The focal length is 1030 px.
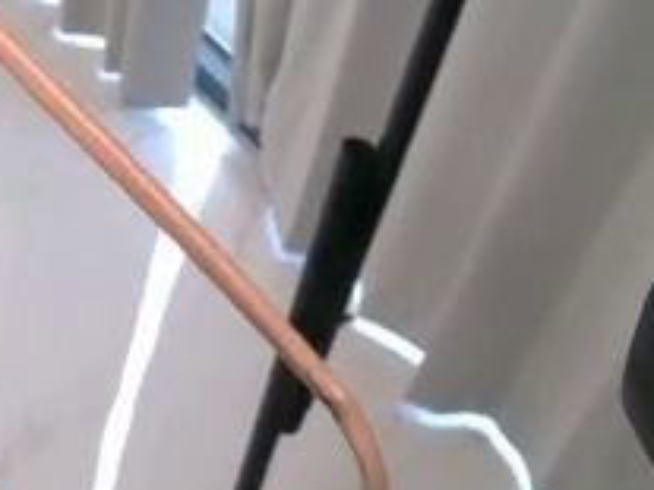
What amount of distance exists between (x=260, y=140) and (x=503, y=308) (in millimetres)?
742

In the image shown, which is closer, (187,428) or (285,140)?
(187,428)

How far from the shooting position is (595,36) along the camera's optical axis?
4.385 ft

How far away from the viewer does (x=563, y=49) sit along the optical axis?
1376 millimetres

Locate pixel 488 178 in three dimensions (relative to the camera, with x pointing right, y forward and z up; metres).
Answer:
(0.225, 1.539, 0.093)

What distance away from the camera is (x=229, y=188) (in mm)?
2015

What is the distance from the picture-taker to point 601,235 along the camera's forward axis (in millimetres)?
1443

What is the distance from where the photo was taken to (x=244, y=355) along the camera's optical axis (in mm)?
1657

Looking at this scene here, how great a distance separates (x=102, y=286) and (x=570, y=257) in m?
0.743

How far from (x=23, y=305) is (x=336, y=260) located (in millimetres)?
960

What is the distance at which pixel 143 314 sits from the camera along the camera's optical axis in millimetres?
1668

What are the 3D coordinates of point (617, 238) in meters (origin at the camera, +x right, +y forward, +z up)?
(0.377, 1.425, 0.005)

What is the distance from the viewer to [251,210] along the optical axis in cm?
196.8

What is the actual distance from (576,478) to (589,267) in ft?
1.023

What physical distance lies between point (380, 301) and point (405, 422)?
0.762 feet

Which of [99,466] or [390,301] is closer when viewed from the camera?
[99,466]

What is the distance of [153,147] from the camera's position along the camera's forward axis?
6.736 feet

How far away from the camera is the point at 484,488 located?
5.175 feet

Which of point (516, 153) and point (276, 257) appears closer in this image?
point (516, 153)

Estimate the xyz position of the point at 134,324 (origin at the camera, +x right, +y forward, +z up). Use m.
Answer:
(-0.318, 1.647, -0.129)

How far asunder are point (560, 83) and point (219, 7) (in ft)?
3.060
